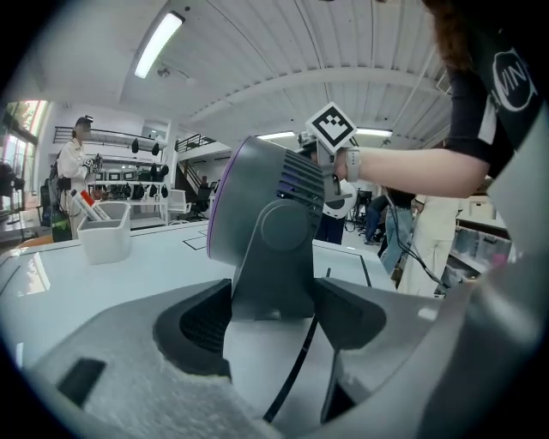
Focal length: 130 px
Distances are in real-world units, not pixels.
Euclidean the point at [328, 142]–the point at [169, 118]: 13 ft.
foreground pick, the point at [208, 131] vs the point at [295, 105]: The point at [295, 105].
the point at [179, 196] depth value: 8 ft.
